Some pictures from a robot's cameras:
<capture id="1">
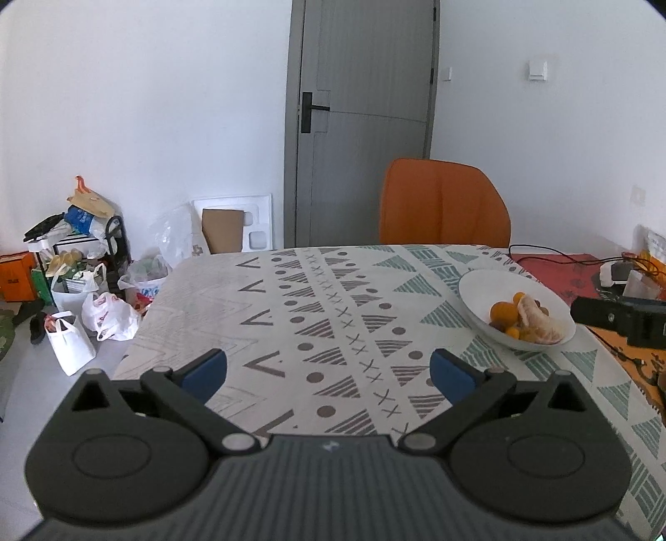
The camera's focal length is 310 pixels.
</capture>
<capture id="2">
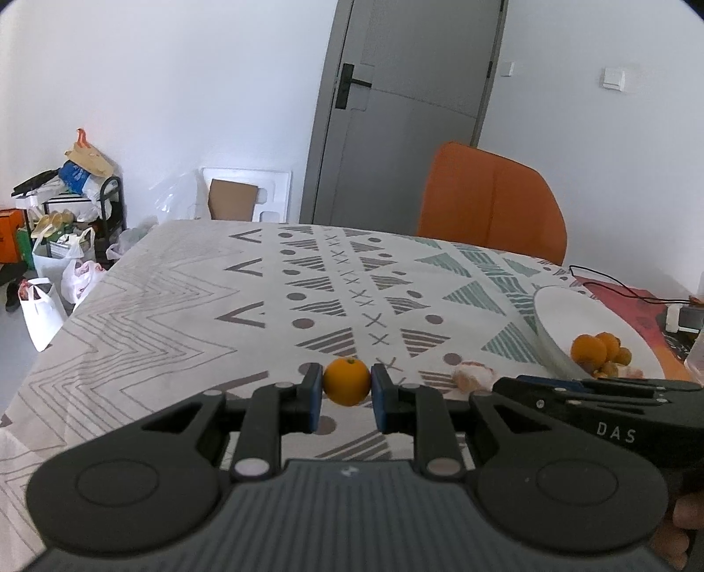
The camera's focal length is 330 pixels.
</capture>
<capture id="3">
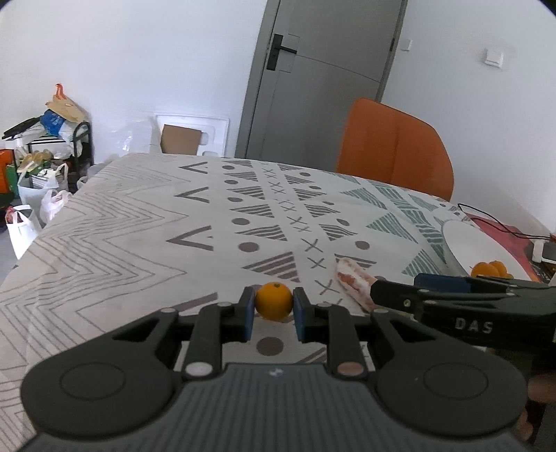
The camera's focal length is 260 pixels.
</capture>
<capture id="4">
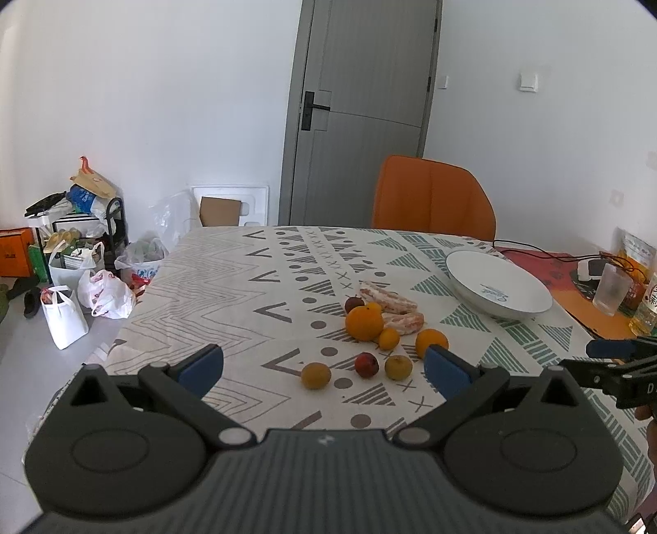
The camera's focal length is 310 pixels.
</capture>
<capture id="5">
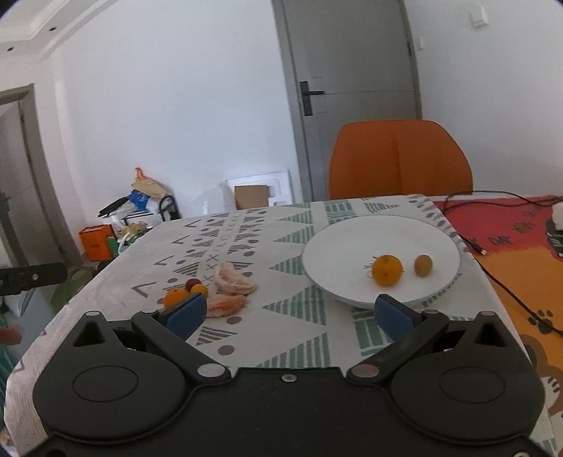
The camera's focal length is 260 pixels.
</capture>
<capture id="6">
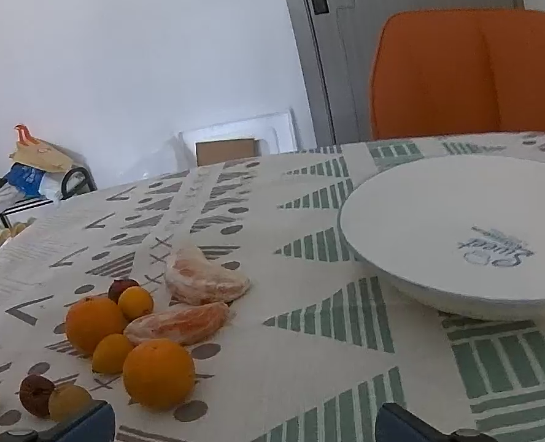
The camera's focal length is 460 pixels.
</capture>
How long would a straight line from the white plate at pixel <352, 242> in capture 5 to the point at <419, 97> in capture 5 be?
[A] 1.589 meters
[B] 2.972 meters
A
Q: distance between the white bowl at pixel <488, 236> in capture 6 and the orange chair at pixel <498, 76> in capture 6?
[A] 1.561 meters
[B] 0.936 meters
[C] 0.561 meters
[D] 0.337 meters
C
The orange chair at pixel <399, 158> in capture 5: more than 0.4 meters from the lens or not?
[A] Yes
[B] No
A
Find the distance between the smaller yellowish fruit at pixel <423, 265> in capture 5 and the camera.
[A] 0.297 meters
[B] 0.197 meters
A
